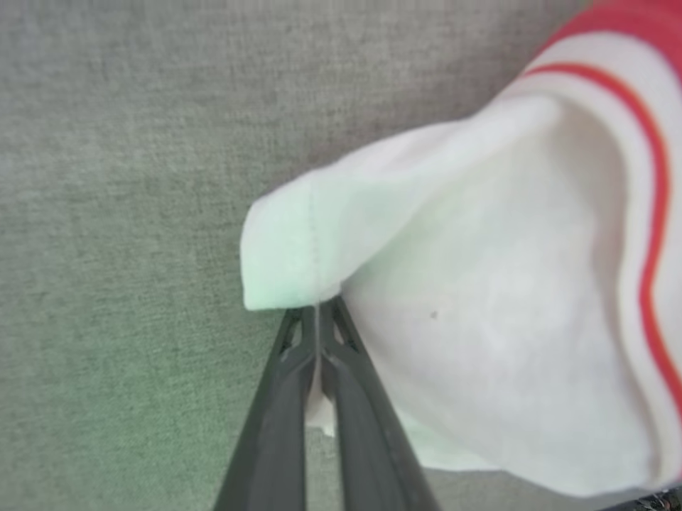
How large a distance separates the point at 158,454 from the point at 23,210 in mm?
74

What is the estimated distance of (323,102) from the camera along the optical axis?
80 mm

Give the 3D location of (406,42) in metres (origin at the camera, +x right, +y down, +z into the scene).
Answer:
(0.015, -0.050, 0.081)

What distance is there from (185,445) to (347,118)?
0.10 meters

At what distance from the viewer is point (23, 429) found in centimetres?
8.6

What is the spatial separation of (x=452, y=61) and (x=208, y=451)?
124 millimetres

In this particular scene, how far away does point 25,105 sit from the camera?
6.8 cm

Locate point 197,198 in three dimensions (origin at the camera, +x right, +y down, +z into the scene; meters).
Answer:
(-0.034, -0.014, 0.080)

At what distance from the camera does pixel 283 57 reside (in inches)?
3.01

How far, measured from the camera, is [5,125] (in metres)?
0.07

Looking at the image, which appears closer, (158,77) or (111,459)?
(158,77)

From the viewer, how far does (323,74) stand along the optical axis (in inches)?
3.11

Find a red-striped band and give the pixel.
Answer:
[654, 234]

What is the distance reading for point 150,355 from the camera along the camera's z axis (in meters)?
0.09

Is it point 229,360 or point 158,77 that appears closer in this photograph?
point 158,77

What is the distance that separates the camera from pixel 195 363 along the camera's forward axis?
9.2 centimetres

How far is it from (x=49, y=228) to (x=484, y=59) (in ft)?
0.36
